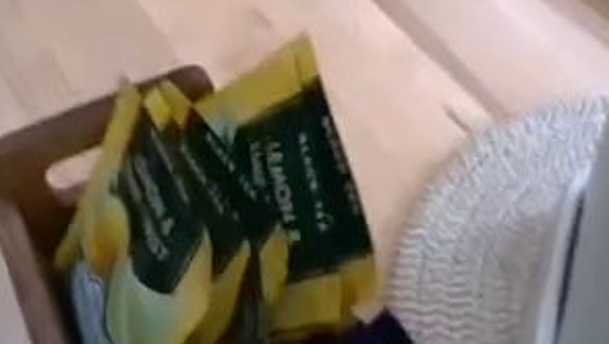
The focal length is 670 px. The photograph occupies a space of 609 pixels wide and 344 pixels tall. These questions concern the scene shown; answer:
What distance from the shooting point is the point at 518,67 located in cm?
28.9

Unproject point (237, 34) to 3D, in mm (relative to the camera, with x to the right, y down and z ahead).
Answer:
(-30, -59, 298)

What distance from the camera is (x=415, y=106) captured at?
0.275m

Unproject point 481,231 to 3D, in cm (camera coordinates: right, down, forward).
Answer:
(5.9, 2.1, 23.4)

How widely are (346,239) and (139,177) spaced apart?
0.184 feet

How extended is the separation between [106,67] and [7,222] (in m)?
0.120

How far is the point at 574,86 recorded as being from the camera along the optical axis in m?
0.283

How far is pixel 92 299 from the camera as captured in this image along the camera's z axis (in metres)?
0.175

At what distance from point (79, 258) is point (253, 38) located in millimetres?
144

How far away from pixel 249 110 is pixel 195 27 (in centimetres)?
14.3

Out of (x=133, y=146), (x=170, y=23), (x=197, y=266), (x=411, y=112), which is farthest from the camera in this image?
(x=170, y=23)

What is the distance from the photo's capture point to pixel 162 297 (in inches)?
6.16

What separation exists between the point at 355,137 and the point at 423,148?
0.084 feet

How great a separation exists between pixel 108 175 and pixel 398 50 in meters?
0.154

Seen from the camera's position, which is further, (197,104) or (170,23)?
(170,23)

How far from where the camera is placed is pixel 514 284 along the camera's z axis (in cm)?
22.2

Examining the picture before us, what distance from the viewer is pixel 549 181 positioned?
9.73 inches

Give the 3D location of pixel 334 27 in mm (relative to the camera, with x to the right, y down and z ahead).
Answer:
(11, -61, 301)

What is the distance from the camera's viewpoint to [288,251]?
15.9cm

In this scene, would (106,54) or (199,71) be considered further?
(106,54)

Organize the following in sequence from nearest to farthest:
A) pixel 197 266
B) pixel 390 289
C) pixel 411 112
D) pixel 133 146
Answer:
1. pixel 197 266
2. pixel 133 146
3. pixel 390 289
4. pixel 411 112

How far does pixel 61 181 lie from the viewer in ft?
0.643

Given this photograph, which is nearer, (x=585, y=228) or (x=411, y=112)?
(x=585, y=228)
